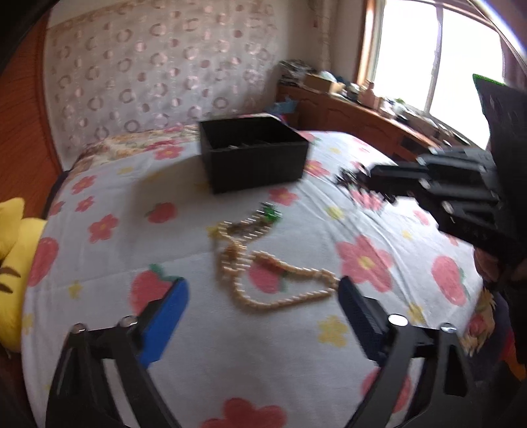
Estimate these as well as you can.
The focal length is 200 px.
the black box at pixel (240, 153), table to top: 2.3 inches
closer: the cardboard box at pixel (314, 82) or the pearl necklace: The pearl necklace
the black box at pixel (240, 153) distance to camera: 8.3 inches
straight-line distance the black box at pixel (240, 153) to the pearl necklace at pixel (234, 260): 4.5 inches
